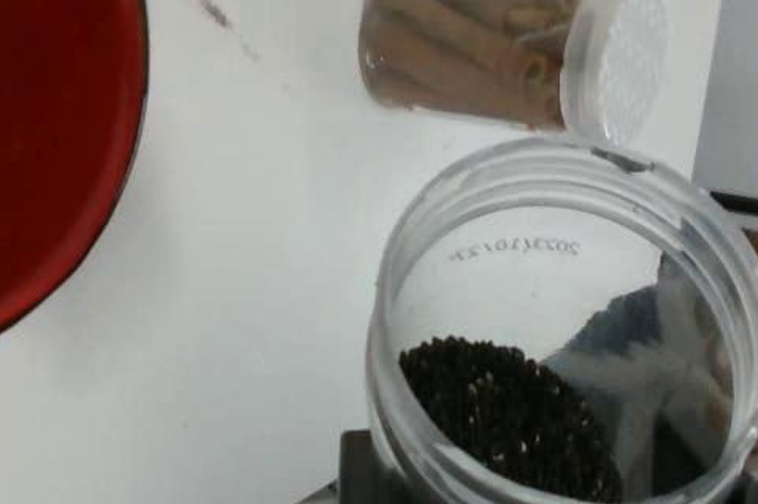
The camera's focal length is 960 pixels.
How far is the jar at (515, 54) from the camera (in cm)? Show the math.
Actual span ≈ 13.1 cm
Opposite edges: (361, 43), (661, 65)
Span in pixels = √((661 - 361)² + (65 - 43)²) = 301 px
Depth = focal length × actual span / span in pixels = 960 × 13.1 / 301 = 41.8 cm
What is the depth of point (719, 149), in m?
1.112
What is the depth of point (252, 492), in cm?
45.7
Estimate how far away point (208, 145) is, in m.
0.378
